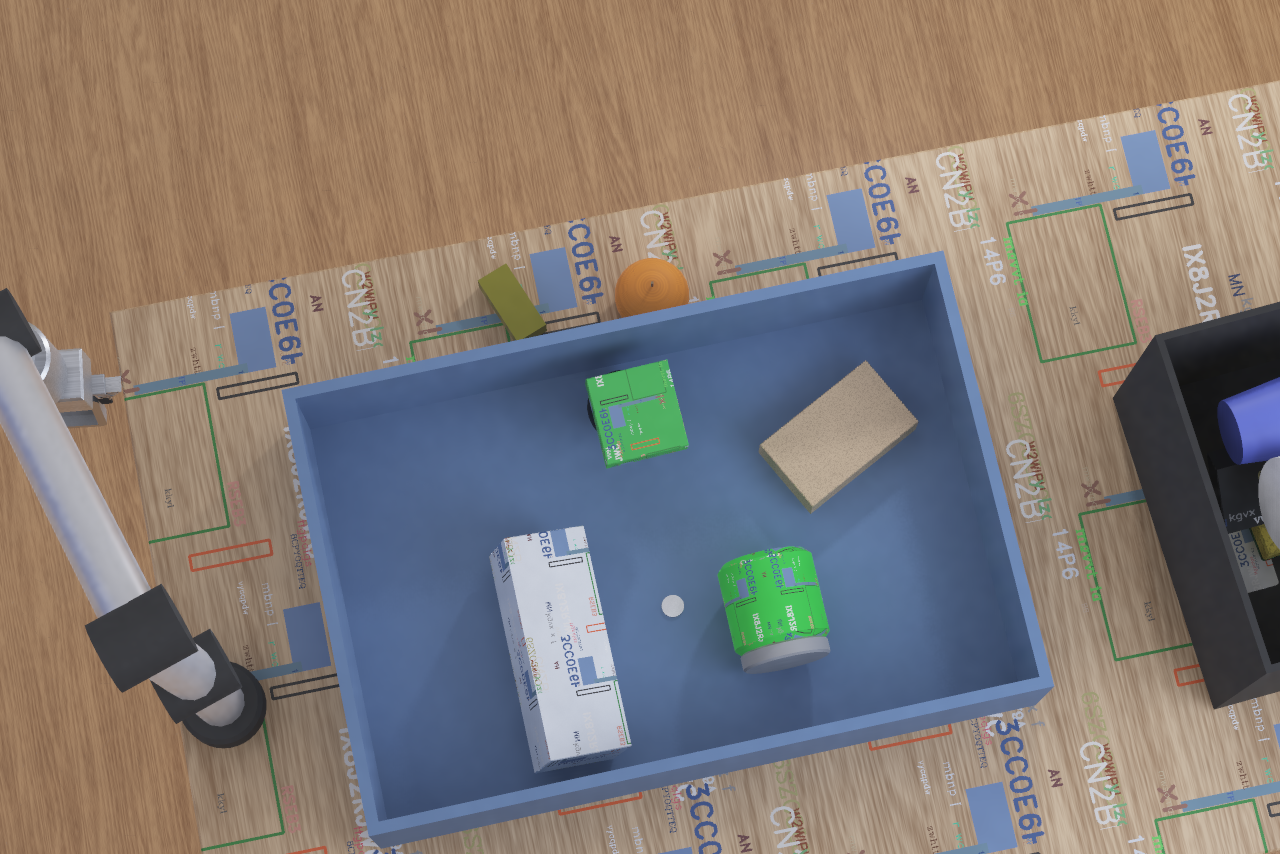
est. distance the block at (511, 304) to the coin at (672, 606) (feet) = 1.0
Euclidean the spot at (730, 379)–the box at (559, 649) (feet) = 1.0
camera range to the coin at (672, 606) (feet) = 8.4
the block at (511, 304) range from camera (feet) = 8.6
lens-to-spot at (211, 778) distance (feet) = 8.3
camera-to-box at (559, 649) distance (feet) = 8.1
